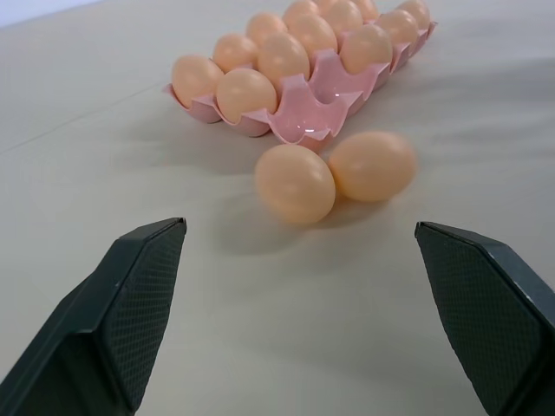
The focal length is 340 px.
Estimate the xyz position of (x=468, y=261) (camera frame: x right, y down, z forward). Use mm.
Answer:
(43, 12, 76)

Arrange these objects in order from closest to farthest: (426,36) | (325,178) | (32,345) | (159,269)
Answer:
(32,345) → (159,269) → (325,178) → (426,36)

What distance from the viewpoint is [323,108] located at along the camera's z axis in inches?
9.46

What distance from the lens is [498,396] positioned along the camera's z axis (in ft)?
0.22

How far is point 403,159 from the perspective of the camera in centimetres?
18.5

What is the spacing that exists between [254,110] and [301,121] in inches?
1.39

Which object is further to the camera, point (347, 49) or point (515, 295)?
point (347, 49)

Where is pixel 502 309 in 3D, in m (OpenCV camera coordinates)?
(0.044, 0.020, 0.065)

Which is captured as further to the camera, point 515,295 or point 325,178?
point 325,178

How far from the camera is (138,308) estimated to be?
0.225ft

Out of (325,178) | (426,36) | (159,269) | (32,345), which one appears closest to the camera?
(32,345)

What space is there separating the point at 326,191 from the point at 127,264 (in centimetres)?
12.9

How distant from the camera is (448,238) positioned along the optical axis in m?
0.09

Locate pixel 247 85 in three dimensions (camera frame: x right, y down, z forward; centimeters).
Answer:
(-2.0, -8.2, 22.5)

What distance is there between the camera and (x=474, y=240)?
7.7cm

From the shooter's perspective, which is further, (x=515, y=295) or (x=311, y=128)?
(x=311, y=128)

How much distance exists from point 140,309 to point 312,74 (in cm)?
22.2

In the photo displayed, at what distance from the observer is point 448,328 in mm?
85

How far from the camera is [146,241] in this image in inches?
2.97

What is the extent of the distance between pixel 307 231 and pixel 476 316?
0.12m

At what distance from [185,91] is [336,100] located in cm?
11.0

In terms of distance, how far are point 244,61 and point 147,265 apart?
22.5 centimetres

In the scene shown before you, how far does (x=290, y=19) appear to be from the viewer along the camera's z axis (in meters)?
0.32
